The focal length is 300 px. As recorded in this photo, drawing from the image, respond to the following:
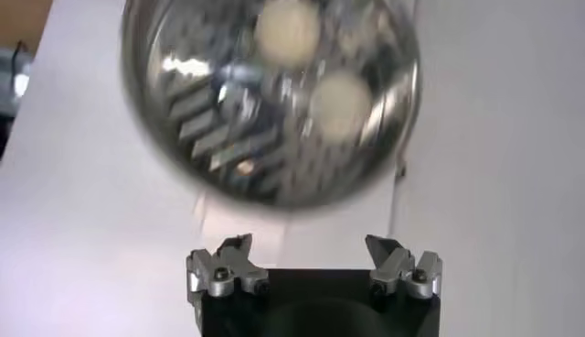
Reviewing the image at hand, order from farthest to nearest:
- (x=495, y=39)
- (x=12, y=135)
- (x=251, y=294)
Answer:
1. (x=495, y=39)
2. (x=12, y=135)
3. (x=251, y=294)

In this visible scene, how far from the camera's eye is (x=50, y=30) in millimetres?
441

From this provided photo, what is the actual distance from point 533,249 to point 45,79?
3.021 feet

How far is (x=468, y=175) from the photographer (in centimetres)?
59.7

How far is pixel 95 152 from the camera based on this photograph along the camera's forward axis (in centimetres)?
44.0

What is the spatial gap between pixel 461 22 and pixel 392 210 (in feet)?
1.43

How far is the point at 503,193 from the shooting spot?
2.006ft

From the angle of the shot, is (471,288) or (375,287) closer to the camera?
(375,287)

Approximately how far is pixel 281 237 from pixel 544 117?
64.1 cm

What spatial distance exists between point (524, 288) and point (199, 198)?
2.139ft

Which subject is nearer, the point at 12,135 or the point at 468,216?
the point at 12,135

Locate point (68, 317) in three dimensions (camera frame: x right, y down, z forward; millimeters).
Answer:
(-311, 196, 409)

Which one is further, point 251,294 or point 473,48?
point 473,48

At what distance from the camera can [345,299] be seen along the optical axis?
0.15 metres

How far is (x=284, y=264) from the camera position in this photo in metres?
0.49

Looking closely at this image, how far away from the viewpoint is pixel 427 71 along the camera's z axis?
1.972ft

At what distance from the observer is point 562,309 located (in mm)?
616

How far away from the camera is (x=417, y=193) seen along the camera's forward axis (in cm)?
56.3

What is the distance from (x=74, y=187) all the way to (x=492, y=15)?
86.8 cm

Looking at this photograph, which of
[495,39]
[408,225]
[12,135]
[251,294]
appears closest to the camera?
[251,294]

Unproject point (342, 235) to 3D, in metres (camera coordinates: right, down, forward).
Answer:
(0.082, 0.107, 0.523)

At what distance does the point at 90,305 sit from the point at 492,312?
0.69m

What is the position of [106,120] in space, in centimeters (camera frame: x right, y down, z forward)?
(-28.2, -8.0, 44.8)
